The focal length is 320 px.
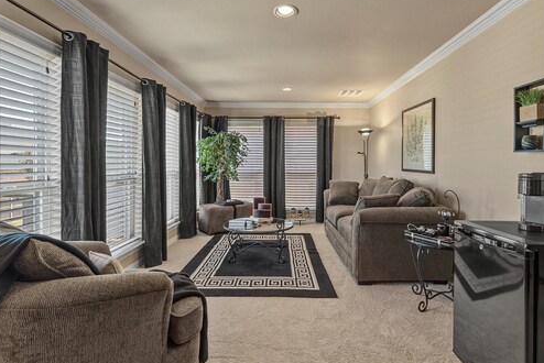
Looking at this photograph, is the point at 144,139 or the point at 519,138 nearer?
the point at 519,138

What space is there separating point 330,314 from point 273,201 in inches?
160

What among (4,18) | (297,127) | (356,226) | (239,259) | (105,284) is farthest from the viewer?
(297,127)

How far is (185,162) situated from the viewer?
532 centimetres

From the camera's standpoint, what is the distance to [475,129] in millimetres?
2915

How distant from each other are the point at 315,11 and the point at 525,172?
80.4 inches

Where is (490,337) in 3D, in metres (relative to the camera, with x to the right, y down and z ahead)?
(1.21, 0.86, 1.78)

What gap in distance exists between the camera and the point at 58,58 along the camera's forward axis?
2521mm

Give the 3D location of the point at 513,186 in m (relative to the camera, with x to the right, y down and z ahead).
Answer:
(1.88, 0.04, 2.42)

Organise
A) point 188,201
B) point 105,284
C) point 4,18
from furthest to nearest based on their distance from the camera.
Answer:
point 188,201, point 4,18, point 105,284

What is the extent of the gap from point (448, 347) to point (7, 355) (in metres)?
2.44

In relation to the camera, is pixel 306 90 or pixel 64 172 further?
pixel 306 90

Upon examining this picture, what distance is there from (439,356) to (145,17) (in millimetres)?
3448

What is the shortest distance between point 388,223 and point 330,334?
1280 mm

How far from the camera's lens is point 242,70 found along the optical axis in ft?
14.4

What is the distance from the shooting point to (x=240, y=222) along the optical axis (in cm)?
409

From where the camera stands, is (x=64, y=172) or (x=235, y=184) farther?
(x=235, y=184)

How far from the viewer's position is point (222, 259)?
165 inches

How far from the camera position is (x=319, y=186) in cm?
662

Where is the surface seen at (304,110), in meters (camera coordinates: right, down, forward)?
(0.70, -1.52, 6.74)

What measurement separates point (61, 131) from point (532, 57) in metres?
3.48

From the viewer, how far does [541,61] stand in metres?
2.11

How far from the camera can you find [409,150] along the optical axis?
14.8 ft
